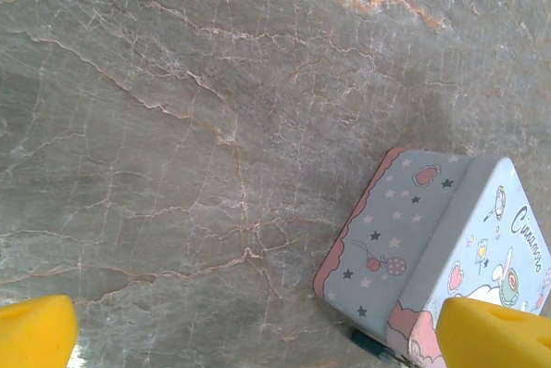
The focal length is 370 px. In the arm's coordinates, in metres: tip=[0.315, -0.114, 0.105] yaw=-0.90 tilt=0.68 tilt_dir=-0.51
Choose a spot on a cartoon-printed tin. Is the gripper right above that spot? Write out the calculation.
Cartoon-printed tin: at (441, 262)
Spot straight below the gripper: (134, 220)
Gap right in the image ≈ 0.137 m
Gap up in the image ≈ -0.033 m
Image right, in the arm's axes = (cos(yaw), sin(yaw)) = (cos(-0.90), sin(-0.90)) = (0.622, -0.783)
Image up, in the arm's axes = (-sin(yaw), cos(yaw)) = (0.783, 0.622)
Move = gap right × image right + gap up × image up = 0.137 × (0.622, -0.783) + (-0.033) × (0.783, 0.622) = (0.059, -0.128) m
Target = tip + move = (0.315, -0.114) + (0.059, -0.128) = (0.374, -0.242) m
Length of the move = √(0.059² + (-0.128)²) = 0.141 m
Lined up (within 0.02 m)? 0.141 ≥ 0.02, so no
